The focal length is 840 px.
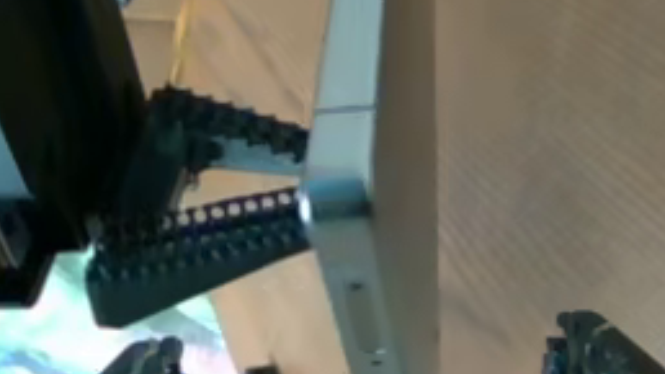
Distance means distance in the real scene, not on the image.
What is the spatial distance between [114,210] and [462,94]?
228 mm

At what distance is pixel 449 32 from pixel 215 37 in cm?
39.8

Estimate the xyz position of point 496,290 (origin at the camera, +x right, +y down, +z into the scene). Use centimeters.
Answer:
(7.1, 4.4, 37.1)

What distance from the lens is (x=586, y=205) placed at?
31.6 cm

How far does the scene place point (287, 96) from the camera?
0.595m

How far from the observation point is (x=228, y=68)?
0.723m

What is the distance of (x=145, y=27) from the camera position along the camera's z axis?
0.844 m

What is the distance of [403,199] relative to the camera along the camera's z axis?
0.121 meters

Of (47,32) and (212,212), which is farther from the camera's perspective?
(212,212)

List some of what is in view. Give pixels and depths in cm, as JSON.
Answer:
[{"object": "phone", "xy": [377, 145], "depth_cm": 10.1}]

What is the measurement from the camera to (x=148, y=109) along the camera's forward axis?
226mm

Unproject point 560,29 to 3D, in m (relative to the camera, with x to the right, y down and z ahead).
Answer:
(0.090, -0.062, 0.325)

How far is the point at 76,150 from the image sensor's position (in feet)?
0.638

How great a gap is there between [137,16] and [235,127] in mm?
662

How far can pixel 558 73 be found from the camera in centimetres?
32.8

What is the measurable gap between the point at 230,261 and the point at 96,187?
0.042 metres
